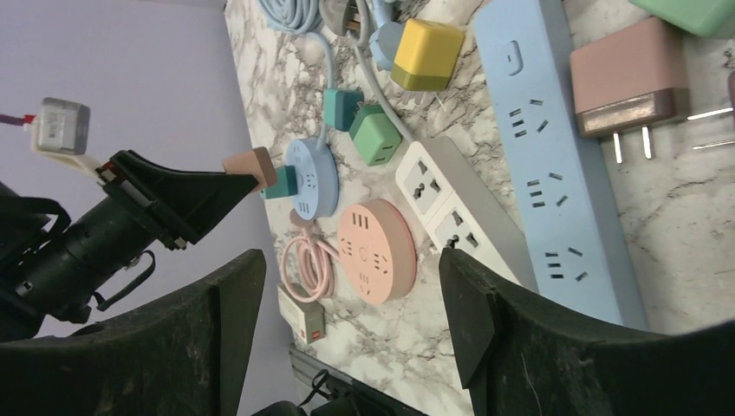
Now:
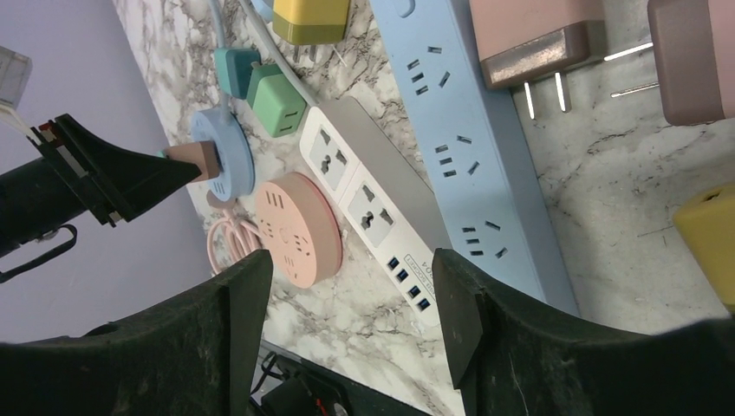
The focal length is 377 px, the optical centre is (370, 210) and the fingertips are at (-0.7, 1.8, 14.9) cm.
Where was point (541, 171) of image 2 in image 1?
[622, 210]
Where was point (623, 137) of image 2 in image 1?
[703, 184]
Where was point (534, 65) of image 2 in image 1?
[625, 119]
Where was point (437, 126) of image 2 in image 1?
[531, 164]
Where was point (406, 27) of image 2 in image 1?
[513, 83]
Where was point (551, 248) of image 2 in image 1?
[628, 279]
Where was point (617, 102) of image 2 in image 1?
[698, 155]
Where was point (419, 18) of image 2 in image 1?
[525, 77]
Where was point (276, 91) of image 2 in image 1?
[379, 127]
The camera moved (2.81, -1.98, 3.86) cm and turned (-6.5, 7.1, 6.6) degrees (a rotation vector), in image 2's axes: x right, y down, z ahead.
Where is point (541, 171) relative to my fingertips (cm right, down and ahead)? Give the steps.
In image 1: (622, 210)
Lens distortion: small
With the camera's turn undone = (622, 210) rotated by (6.5, -7.1, -6.6) degrees = (558, 144)
Disparity in y = 144 - 171 = -27 px
Pixels from centre = 144 - 210 = -66 px
Depth = (focal length × move down - pixels from centre × move ahead) / disparity = (377 × (-1.98) - (-66) × 3.86) / (-27) = (-746.46 - (-254.76)) / (-27) = -491.7 / (-27) = 18.2 cm
Right of the camera = (x - centre x) × depth / focal length = (541 - 370) × 18.2 / 377 = 8.3 cm
Down from the camera = (y - centre y) × depth / focal length = (171 - 210) × 18.2 / 377 = -1.9 cm
From the fingertips = (right, down, depth) - fingertips = (8.3, -1.9, 18.2) - (-0.7, 1.8, 14.9) = (9.0, -3.7, 3.3) cm
Between the fingers? no
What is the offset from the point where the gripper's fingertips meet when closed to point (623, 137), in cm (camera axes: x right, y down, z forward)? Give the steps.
In image 1: (703, 184)
Lens distortion: small
With the camera's turn undone = (703, 184) rotated by (6.5, -7.1, -6.6) degrees = (626, 112)
Disparity in y = 112 - 137 = -25 px
Pixels from centre = 112 - 210 = -98 px
Depth = (focal length × move down - pixels from centre × move ahead) / disparity = (377 × (-1.98) - (-98) × 3.86) / (-25) = (-746.46 - (-378.28)) / (-25) = -368.18 / (-25) = 14.7 cm
Right of the camera = (x - centre x) × depth / focal length = (623 - 370) × 14.7 / 377 = 9.9 cm
Down from the camera = (y - centre y) × depth / focal length = (137 - 210) × 14.7 / 377 = -2.8 cm
From the fingertips = (right, down, depth) - fingertips = (9.9, -2.8, 14.7) - (-0.7, 1.8, 14.9) = (10.6, -4.6, -0.2) cm
Between the fingers? no
